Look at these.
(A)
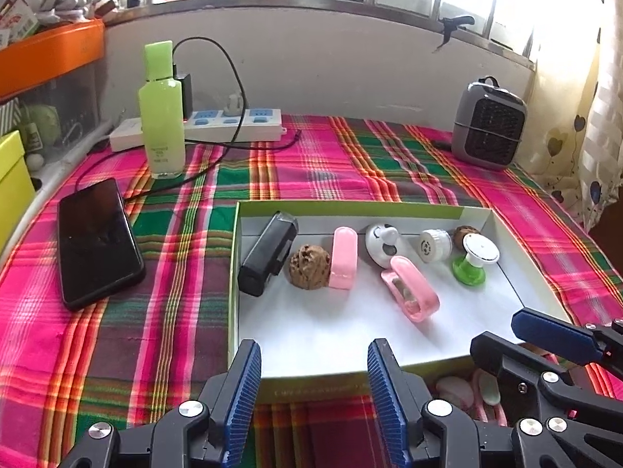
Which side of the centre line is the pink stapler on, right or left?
right
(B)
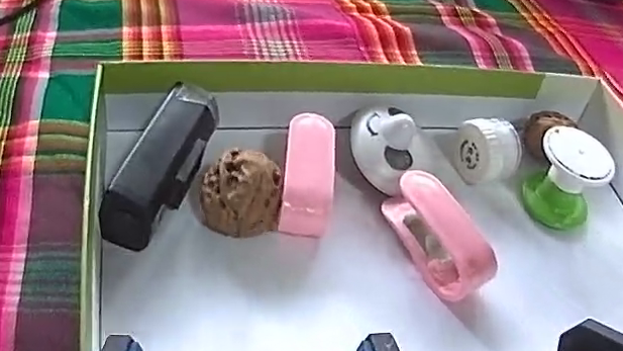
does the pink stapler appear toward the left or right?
right
